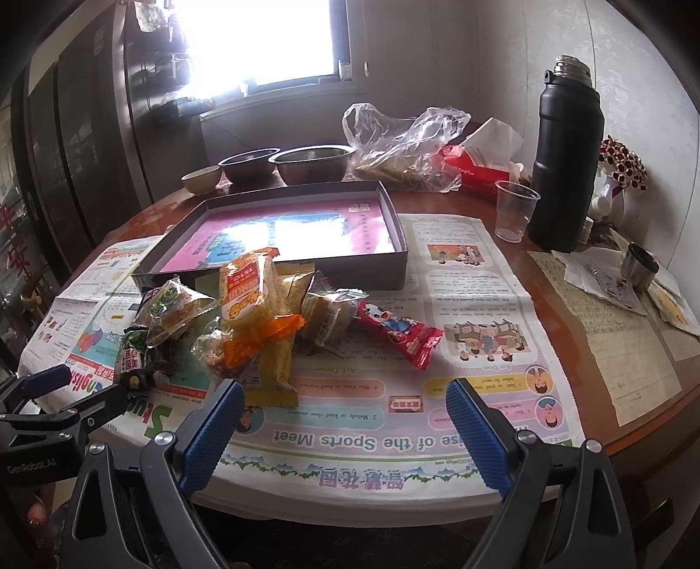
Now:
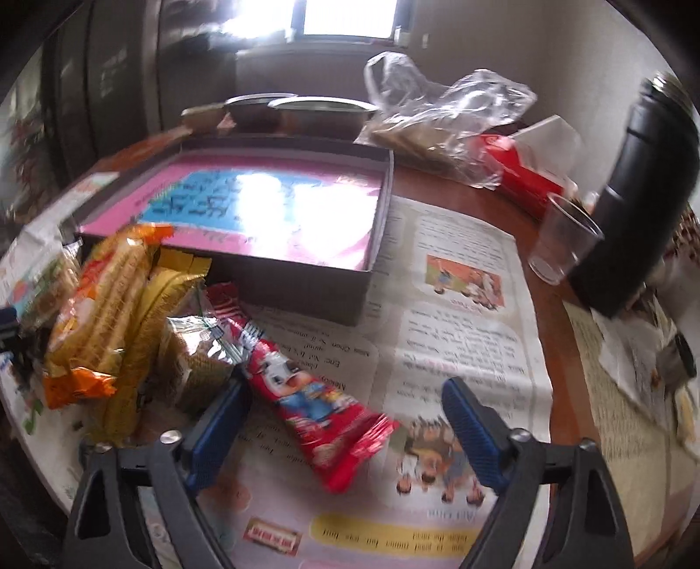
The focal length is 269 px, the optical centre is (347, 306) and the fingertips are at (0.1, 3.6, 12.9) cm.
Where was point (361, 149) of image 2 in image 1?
[356, 185]
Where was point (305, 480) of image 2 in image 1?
[406, 367]
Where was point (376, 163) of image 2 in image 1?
[370, 192]
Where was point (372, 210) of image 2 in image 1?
[383, 225]
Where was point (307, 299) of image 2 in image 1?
[372, 277]
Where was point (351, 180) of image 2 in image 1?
[358, 209]
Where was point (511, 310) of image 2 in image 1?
[490, 263]
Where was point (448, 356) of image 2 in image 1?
[460, 291]
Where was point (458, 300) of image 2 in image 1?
[455, 264]
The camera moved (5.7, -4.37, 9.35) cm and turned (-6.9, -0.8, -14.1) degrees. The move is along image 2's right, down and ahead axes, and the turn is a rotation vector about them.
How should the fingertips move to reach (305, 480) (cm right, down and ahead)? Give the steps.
In image 1: (406, 367)
Lens distortion: too large to triangulate
Depth by eye ≈ 9.7 cm
Right of the camera ≈ -1.8 cm
Down from the camera ≈ 7.5 cm
From the fingertips = (right, down, depth) - fingertips = (-1.8, 7.5, 9.7) - (0.1, 3.6, 12.9) = (-1.9, 3.9, -3.2) cm
Is that point where the fingertips would close? no
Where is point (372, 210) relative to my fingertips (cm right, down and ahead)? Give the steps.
In image 1: (383, 225)
Lens distortion: small
Without the rotation = (383, 225) rotated by (6.9, 0.8, 14.1) degrees = (412, 201)
Disparity in x = 412 - 372 = 40 px
Pixels from centre = 412 - 347 = 65 px
Depth = (focal length × move right - pixels from centre × move ahead) / disparity = (269 × 5.7 - 65 × 9.35) / 40 = (1533.3 - 607.75) / 40 = 925.55 / 40 = 23.1 cm
Right of the camera ≈ 2.3 cm
Down from the camera ≈ -8.6 cm
From the fingertips = (right, down, depth) - fingertips = (2.3, -8.6, 23.1) - (0.1, 3.6, 12.9) = (2.2, -12.2, 10.2) cm
Is that point where the fingertips would close? no
